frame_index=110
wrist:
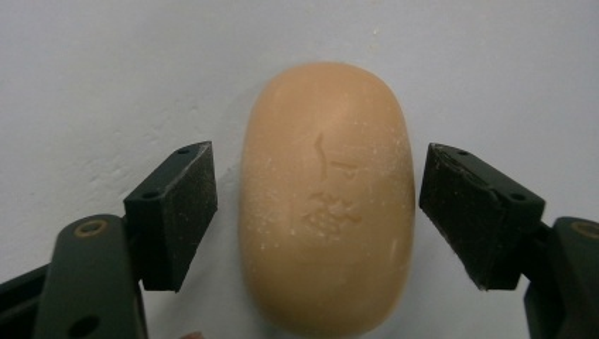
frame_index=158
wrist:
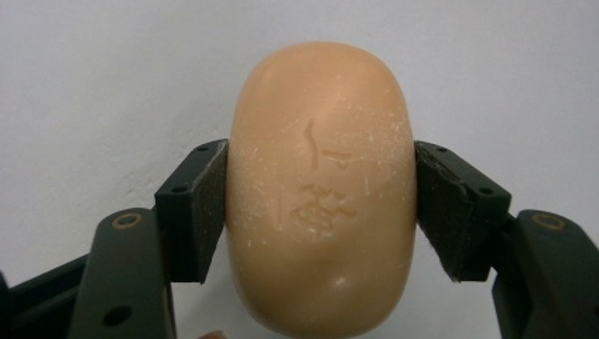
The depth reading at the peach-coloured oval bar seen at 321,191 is 84mm.
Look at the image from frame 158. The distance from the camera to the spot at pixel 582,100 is 157mm.
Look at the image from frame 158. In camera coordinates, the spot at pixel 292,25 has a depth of 155mm.
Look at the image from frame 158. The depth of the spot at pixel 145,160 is 139mm.
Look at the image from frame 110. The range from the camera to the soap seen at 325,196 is 84mm.
